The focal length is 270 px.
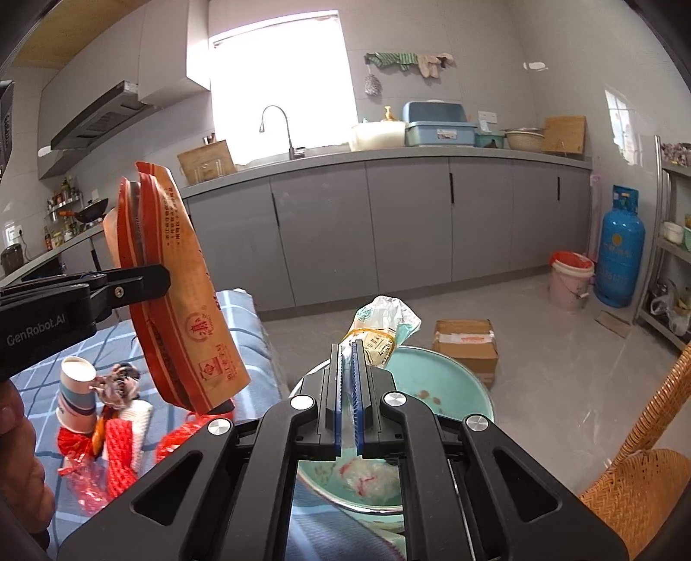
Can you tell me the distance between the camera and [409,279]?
1319 millimetres

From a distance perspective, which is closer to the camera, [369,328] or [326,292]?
[369,328]

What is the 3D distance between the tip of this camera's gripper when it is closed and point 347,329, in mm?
1126

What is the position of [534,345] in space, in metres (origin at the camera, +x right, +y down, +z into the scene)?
(0.806, 0.263, 0.880)

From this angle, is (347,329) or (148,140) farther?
(148,140)

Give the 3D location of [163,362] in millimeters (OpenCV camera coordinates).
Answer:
(-102, 45, 123)

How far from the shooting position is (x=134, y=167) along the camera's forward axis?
4.596 ft

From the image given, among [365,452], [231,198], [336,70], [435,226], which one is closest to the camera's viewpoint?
[365,452]

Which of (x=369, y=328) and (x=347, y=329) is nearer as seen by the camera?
(x=369, y=328)

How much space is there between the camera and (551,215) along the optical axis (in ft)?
3.977

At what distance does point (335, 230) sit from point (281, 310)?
498 mm

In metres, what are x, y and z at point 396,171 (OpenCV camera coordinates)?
(0.242, -0.496, 1.093)

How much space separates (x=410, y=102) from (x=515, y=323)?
52.00 inches

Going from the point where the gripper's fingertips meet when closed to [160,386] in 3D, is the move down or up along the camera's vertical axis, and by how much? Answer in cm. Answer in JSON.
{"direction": "down", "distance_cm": 2.4}

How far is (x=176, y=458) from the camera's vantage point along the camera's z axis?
0.050 meters

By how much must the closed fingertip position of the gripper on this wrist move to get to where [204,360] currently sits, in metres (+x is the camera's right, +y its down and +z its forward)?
(-0.083, 0.009, 0.009)

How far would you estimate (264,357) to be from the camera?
0.389 metres

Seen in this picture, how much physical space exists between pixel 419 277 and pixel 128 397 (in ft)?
4.219

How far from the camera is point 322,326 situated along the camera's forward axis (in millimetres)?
1287

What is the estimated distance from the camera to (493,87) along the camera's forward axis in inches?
53.25

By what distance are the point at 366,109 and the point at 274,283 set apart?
3.977 feet

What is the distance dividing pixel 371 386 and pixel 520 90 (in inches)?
97.15

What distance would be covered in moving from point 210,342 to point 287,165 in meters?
1.061

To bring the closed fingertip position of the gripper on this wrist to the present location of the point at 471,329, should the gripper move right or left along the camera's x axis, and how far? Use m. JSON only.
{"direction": "right", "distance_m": 0.440}

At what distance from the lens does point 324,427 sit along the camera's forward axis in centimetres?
7.3

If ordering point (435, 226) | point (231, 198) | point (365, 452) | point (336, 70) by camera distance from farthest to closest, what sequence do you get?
point (336, 70), point (435, 226), point (231, 198), point (365, 452)

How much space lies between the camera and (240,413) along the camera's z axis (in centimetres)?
24.6
